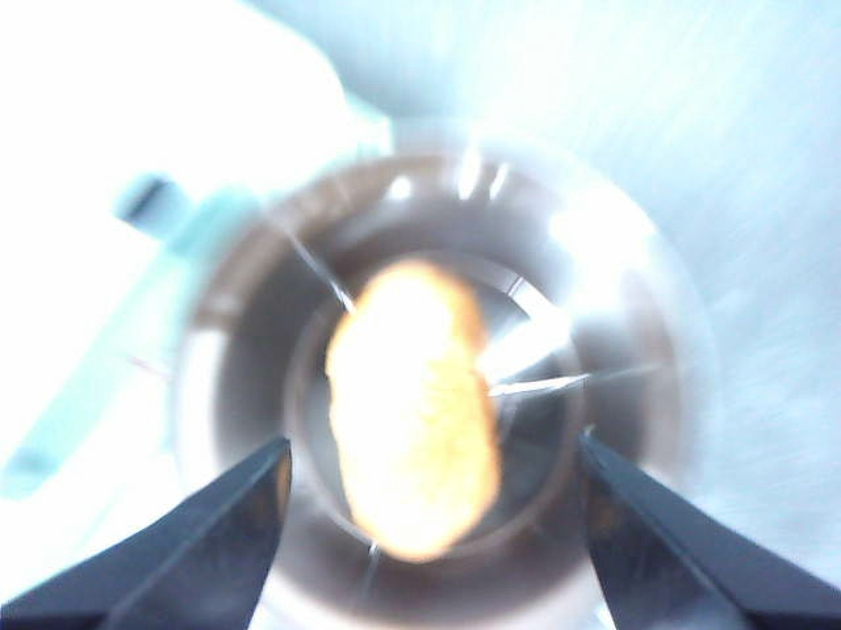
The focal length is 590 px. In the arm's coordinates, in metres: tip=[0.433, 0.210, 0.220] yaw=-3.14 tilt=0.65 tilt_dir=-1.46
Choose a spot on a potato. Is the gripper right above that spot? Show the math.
Potato: at (411, 407)
Spot straight below the gripper: (445, 462)
Error right in the image ≈ -0.009 m
Error up in the image ≈ 0.015 m
Image right, in the arm's axes = (cos(yaw), sin(yaw)) = (cos(-3.14), sin(-3.14)) = (-1.000, -0.002)
Image up, in the arm's axes = (-sin(yaw), cos(yaw)) = (0.002, -1.000)
Move = error right × image right + error up × image up = -0.009 × (-1.000, -0.002) + 0.015 × (0.002, -1.000) = (0.009, -0.015) m
Goal = tip + move = (0.433, 0.210) + (0.009, -0.015) = (0.442, 0.195) m
Length of the move = √(0.009² + (-0.015)²) = 0.017 m
Lined up (within 0.02 m)? 0.017 < 0.02, so yes
